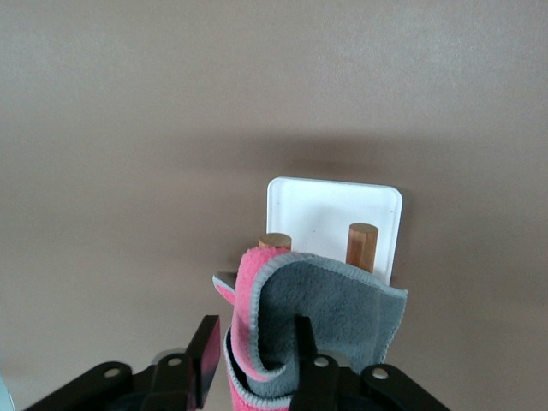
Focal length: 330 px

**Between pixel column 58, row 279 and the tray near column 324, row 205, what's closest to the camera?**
tray near column 324, row 205

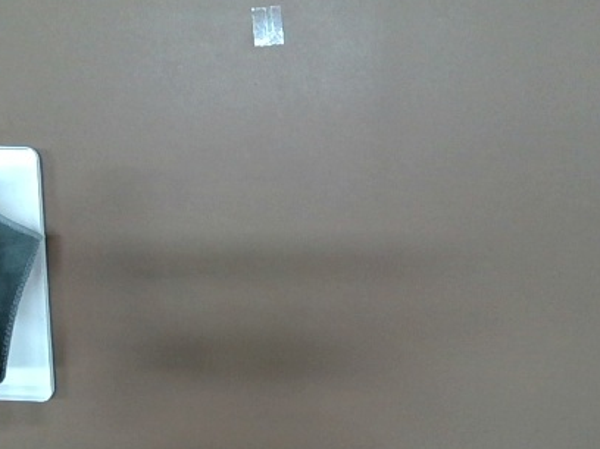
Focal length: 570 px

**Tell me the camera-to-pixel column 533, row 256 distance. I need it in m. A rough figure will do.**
0.53

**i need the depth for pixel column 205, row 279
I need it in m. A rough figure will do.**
0.51

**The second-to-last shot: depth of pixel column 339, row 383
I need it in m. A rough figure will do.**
0.11

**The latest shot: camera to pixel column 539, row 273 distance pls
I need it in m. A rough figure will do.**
0.53

